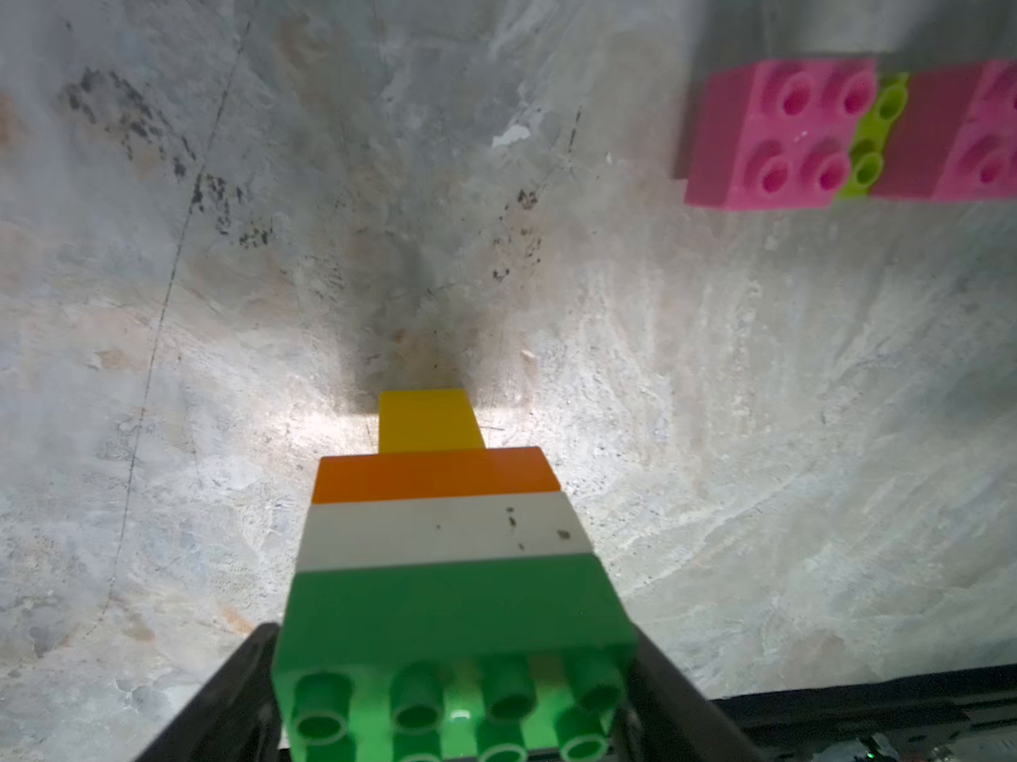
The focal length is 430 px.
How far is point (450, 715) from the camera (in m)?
0.07
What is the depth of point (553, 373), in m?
0.16
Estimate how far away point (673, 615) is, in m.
0.23
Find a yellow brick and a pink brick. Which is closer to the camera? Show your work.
Yellow brick: pixel (428, 421), depth ≈ 13.8 cm
Pink brick: pixel (780, 113), depth ≈ 10.5 cm
Comparison: 10.5 < 13.8
Answer: pink brick
